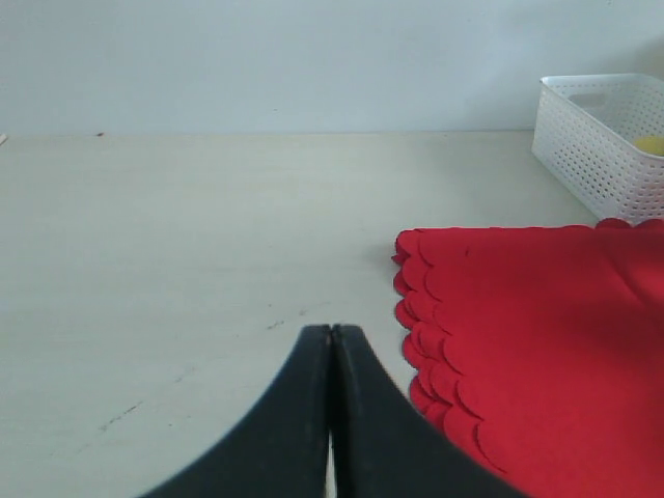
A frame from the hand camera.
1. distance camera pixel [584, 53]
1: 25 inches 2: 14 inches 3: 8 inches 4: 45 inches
1
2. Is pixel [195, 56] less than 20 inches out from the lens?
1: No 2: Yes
1
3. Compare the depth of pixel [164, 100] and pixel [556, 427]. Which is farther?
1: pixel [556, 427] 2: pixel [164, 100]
2
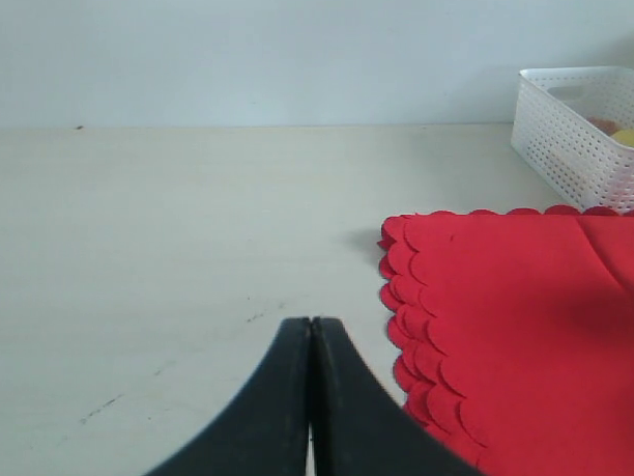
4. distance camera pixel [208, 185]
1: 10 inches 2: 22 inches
2
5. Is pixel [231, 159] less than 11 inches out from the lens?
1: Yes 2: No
2
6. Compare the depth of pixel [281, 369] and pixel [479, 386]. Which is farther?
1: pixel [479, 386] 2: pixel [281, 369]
1
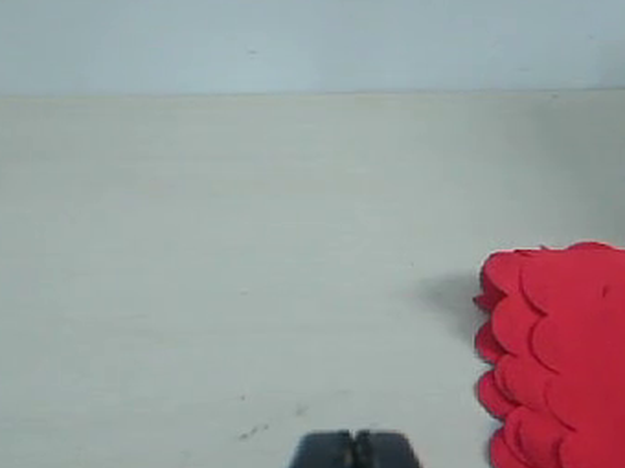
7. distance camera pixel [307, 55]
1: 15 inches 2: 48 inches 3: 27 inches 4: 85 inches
3
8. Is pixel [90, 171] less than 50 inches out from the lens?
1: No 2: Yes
2
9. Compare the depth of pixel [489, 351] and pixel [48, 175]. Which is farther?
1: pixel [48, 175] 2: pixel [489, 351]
1
